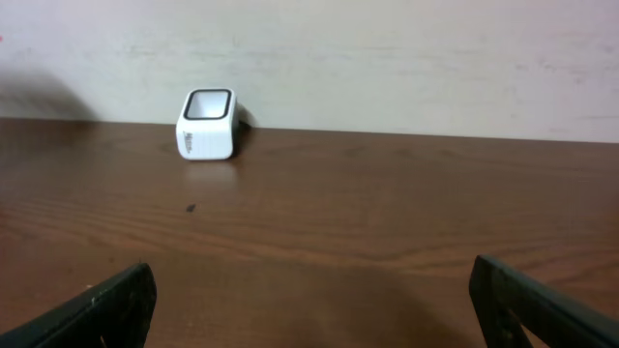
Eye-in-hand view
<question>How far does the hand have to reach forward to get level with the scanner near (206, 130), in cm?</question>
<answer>39.4</answer>
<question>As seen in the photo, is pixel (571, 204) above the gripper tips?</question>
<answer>yes</answer>
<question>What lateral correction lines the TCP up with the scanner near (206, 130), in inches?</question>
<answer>left by 6.2</answer>
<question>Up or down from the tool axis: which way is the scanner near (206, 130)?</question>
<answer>down</answer>
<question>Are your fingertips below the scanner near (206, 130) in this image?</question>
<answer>yes</answer>
